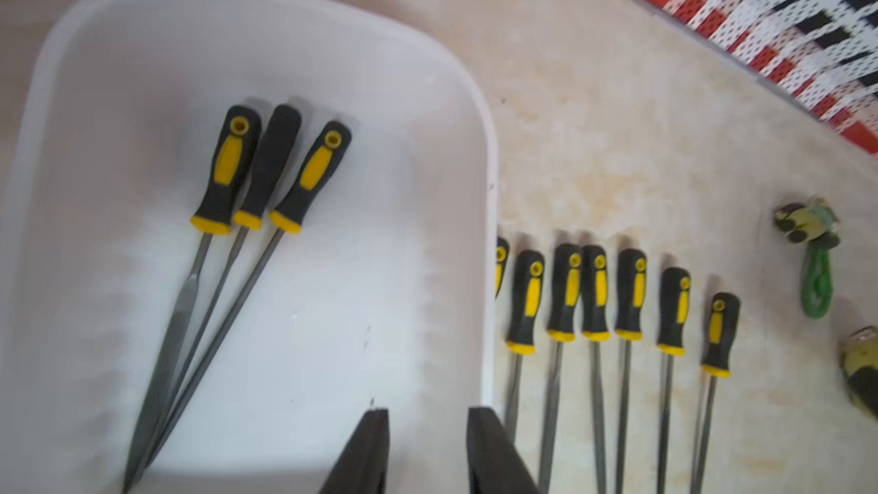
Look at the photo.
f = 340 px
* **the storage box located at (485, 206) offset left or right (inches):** right by 1.1
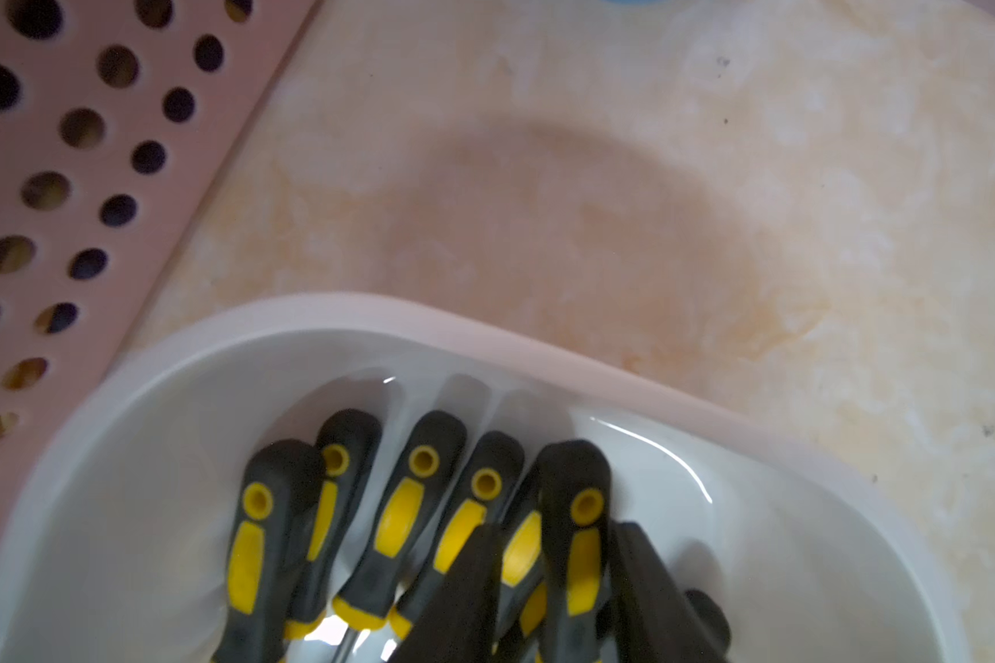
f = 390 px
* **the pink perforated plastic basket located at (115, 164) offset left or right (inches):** left by 4.1
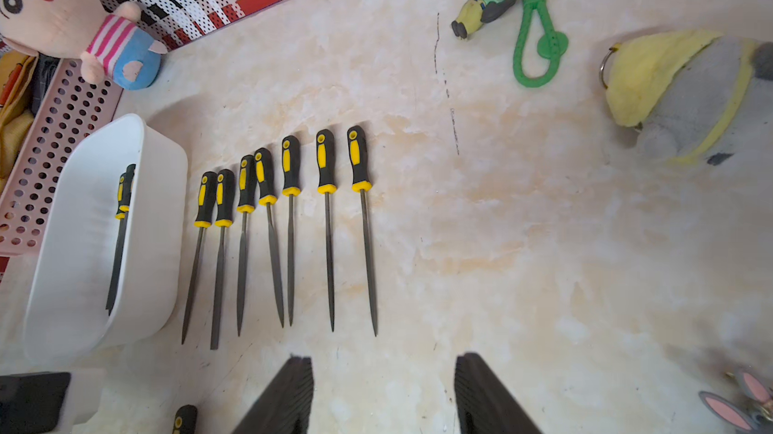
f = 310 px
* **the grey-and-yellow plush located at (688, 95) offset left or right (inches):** right by 6.4
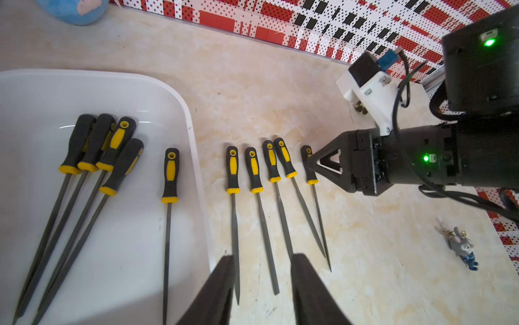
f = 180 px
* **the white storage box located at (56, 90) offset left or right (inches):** left by 7.6
